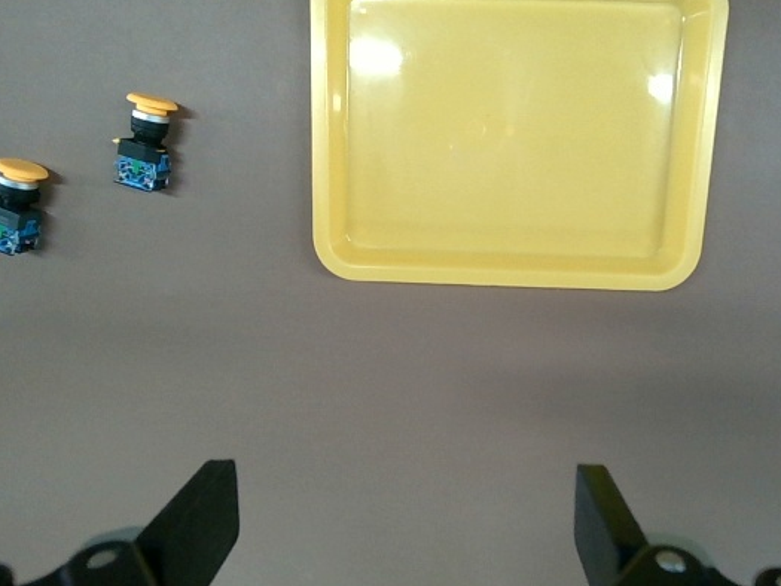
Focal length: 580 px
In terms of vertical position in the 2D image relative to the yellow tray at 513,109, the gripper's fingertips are further down.
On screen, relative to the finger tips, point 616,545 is lower.
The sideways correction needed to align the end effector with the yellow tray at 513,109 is 7 cm to the right.
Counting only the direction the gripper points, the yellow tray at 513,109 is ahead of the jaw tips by 35 cm.
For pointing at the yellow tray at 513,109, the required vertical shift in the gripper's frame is up.
